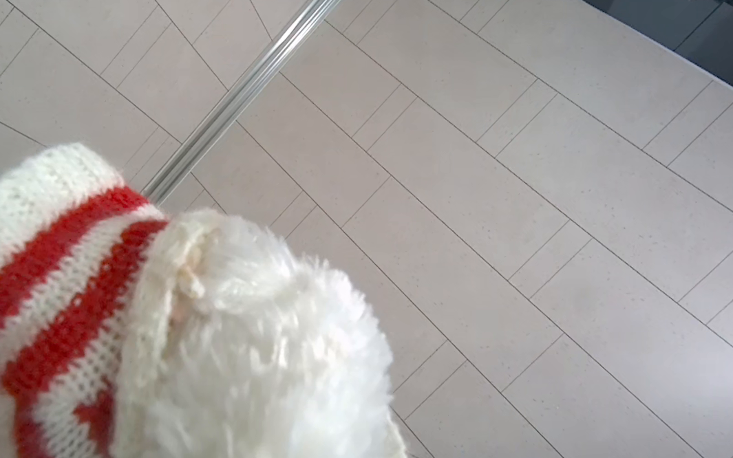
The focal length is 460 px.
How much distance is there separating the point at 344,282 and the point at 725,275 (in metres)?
0.787

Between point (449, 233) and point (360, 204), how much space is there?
150 mm

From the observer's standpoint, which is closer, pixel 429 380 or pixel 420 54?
pixel 429 380

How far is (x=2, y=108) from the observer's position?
0.529m

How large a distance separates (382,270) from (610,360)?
325 mm

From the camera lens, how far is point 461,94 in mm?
834

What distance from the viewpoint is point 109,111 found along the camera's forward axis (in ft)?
2.188

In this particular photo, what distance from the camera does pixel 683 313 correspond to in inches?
28.81

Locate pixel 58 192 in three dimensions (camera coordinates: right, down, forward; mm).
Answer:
(-67, -8, 89)

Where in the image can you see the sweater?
(61,376)

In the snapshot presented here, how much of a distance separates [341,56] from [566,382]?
0.615 metres

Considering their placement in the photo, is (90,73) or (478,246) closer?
(90,73)

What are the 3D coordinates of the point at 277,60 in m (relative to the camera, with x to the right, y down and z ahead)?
(-0.175, -0.301, 0.876)

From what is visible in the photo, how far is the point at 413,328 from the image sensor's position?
0.762 metres

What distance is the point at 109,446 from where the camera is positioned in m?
0.075

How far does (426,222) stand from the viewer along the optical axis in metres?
0.795

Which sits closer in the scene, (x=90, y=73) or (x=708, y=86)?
(x=90, y=73)

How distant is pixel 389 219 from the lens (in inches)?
31.63
